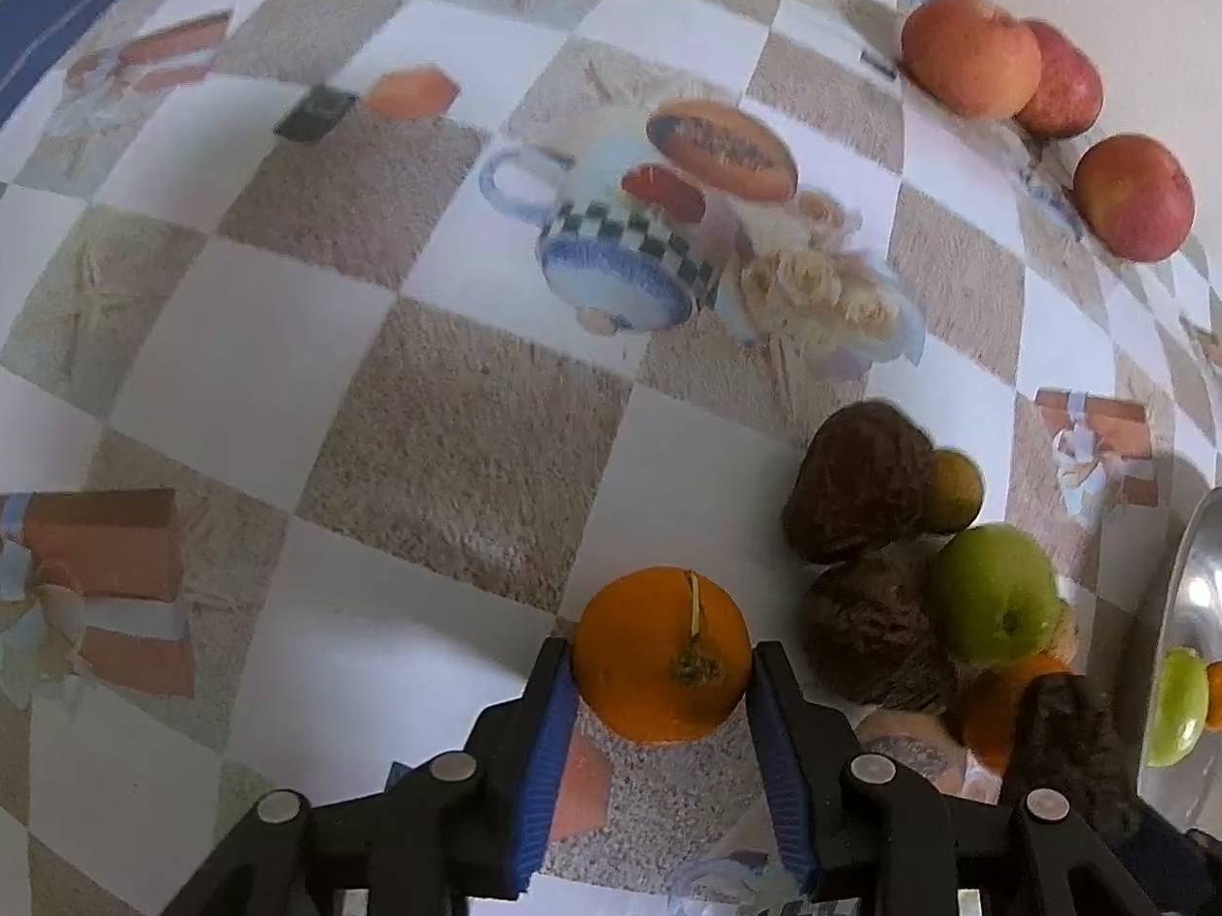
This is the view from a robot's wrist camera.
The width of the orange near (663, 649) is 1.3 inches.
The vector from the green fruit near (996, 602) to the orange near (663, 649) has a length of 3.3 inches.
Measured from the camera, the farther of the orange near (663, 649) and the green fruit near (996, 602) is the green fruit.
